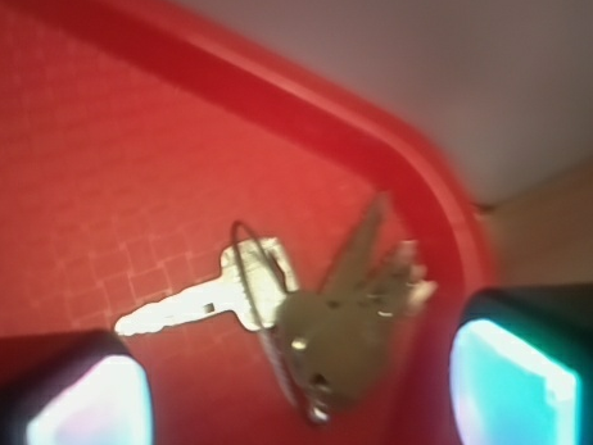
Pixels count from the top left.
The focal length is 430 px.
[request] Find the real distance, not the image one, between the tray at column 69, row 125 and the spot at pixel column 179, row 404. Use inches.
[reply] Straight line: 3.3 inches.
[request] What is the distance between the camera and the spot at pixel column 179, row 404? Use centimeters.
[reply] The spot at pixel column 179, row 404 sits about 10.7 centimeters away.
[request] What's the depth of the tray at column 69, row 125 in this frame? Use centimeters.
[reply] Approximately 12.0 centimeters.
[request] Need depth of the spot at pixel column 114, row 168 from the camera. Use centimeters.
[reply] The spot at pixel column 114, row 168 sits about 12.0 centimeters away.
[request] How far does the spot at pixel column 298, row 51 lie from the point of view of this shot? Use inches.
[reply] The spot at pixel column 298, row 51 sits about 4.9 inches away.
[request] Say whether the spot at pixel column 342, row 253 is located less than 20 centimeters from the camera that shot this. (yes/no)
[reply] Yes.
